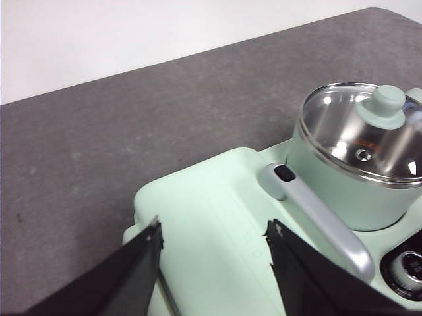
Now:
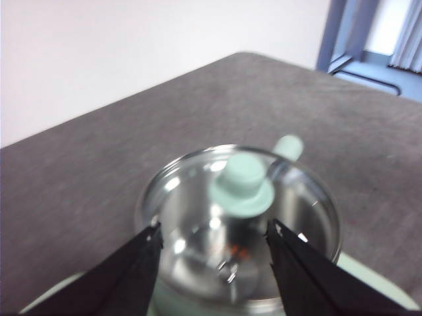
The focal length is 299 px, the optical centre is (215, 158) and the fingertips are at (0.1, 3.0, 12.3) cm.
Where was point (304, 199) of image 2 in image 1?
[420, 134]
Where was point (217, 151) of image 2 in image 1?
[361, 86]
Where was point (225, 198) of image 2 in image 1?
[367, 114]
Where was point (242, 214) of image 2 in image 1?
[379, 125]
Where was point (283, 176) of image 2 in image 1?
[410, 113]
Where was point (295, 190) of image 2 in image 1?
[415, 126]
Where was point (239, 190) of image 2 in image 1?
[381, 109]
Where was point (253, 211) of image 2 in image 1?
[387, 126]
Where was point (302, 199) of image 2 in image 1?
[419, 133]
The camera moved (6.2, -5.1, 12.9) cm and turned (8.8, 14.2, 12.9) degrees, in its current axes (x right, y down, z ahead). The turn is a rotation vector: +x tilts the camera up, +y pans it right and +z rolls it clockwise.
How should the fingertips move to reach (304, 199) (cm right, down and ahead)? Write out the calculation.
Same point in image 1: (420, 134)
Lens distortion: small
With the camera's turn undone = (420, 134) rotated by (-8.8, -14.2, -12.9) degrees = (320, 148)
Shift in y = 148 - 199 = -51 px
Pixels from centre = 148 - 158 = -10 px
Depth = (focal length * move down - pixels from centre * move ahead) / shift = (299 * (-5.1) - (-10) * 12.9) / (-51) = (-1524.9 - (-129)) / (-51) = -1395.9 / (-51) = 27.4 cm
Right of the camera = (x - centre x) * depth / focal length = (304 - 215) * 27.4 / 299 = 8.2 cm
Down from the camera = (y - centre y) * depth / focal length = (199 - 158) * 27.4 / 299 = 3.8 cm
From the fingertips = (right, down, depth) - fingertips = (8.2, 3.8, 27.4) - (0.1, 3.0, 12.3) = (8.1, 0.8, 15.1) cm
Between the fingers? no
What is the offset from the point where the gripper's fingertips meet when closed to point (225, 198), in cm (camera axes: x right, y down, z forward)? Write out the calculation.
Same point in image 1: (367, 114)
Lens distortion: small
With the camera's turn undone = (367, 114) rotated by (-8.8, -14.2, -12.9) degrees = (274, 140)
Shift in y = 140 - 198 = -58 px
Pixels from centre = 140 - 158 = -18 px
Depth = (focal length * move down - pixels from centre * move ahead) / shift = (299 * (-5.1) - (-18) * 12.9) / (-58) = (-1524.9 - (-232.2)) / (-58) = -1292.7 / (-58) = 22.3 cm
Right of the camera = (x - centre x) * depth / focal length = (225 - 215) * 22.3 / 299 = 0.7 cm
Down from the camera = (y - centre y) * depth / focal length = (198 - 158) * 22.3 / 299 = 3.0 cm
From the fingertips = (right, down, depth) - fingertips = (0.7, 3.0, 22.3) - (0.1, 3.0, 12.3) = (0.6, 0.0, 10.0) cm
Between the fingers? no
